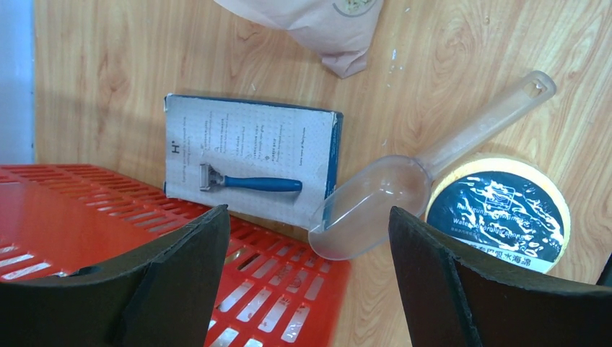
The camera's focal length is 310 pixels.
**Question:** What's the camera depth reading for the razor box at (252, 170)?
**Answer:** 308 mm.

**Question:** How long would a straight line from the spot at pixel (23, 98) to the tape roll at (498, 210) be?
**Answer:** 640 mm.

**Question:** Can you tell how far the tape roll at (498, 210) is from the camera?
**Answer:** 236 mm.

